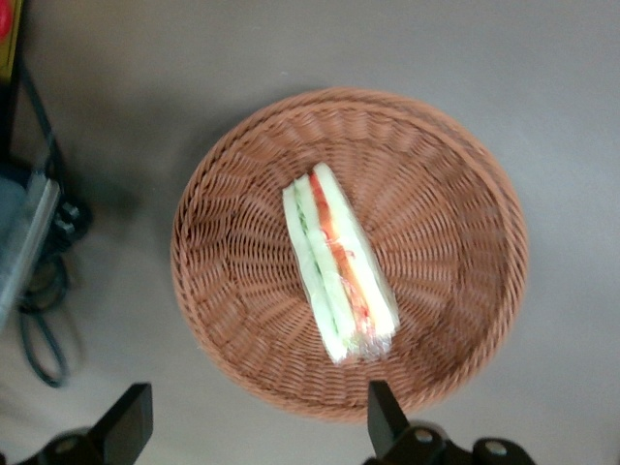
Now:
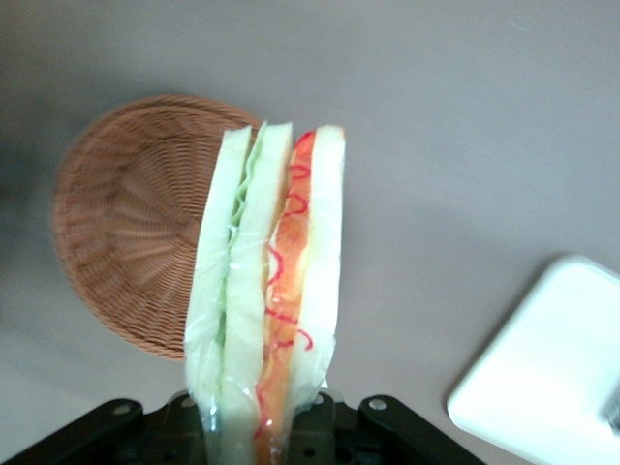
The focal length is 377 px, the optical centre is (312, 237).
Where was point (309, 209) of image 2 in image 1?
moved
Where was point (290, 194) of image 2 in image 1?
moved
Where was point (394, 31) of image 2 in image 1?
out of view
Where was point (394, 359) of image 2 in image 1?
[566, 415]
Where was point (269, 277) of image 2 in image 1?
moved
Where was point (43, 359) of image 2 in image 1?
hidden
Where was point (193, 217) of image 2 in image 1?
hidden
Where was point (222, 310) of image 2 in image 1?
moved
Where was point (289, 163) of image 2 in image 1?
moved
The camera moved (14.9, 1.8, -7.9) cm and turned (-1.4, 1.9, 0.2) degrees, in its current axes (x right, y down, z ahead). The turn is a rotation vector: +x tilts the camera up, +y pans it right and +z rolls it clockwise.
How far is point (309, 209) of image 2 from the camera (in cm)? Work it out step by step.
In image 1: it moved, so can't triangulate
Depth: about 12.4 cm
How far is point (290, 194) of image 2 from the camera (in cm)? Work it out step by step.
In image 1: it moved, so can't triangulate
Depth: about 12.8 cm
